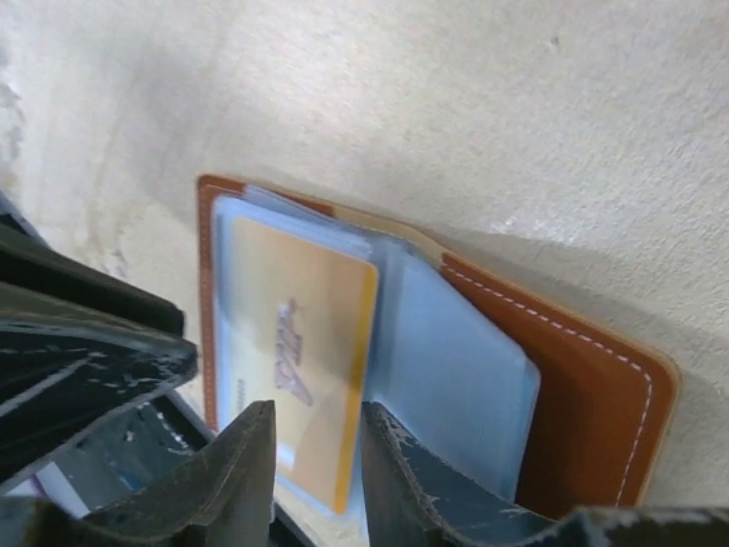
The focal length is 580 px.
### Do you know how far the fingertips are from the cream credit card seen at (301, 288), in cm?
3.9

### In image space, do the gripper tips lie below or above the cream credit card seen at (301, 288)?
below

